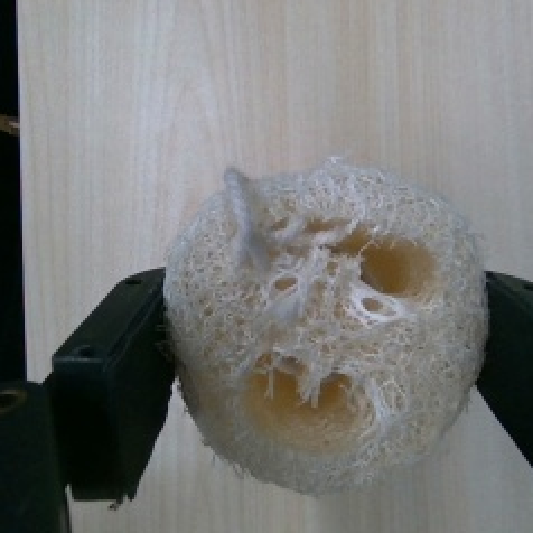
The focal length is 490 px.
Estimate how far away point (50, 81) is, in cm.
19.2
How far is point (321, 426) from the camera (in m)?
0.075
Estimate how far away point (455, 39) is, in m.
0.177
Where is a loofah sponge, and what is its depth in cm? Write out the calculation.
Position in the image: (328, 314)
Opposite edges: (309, 174), (349, 485)
Size in pixels = sqrt((349 - 309)**2 + (485 - 174)**2) = 314 px
True size ~ 4.7 cm
Distance = focal length * true size / size in pixels = 490 * 4.7 / 314 = 7.3 cm
